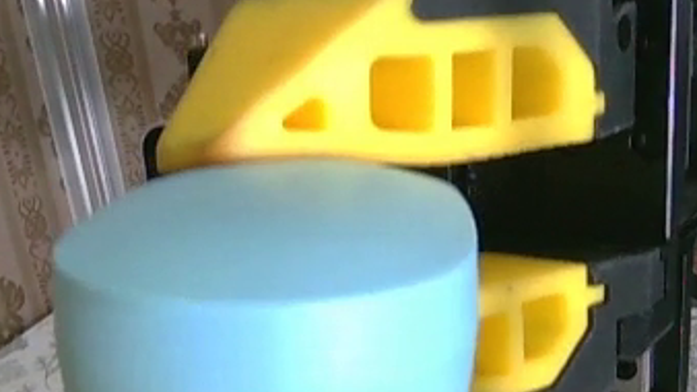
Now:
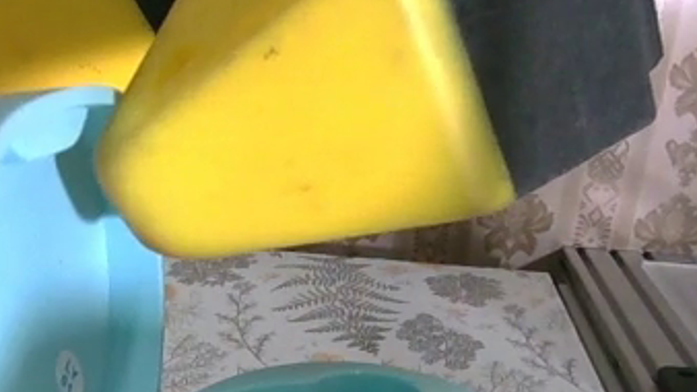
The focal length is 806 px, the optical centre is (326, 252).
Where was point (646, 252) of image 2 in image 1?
out of view
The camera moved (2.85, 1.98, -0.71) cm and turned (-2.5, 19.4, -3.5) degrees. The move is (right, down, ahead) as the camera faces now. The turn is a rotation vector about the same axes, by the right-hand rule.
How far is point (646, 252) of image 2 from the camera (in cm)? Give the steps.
In image 1: out of view, so can't triangulate
Estimated depth ≈ 71.7 cm
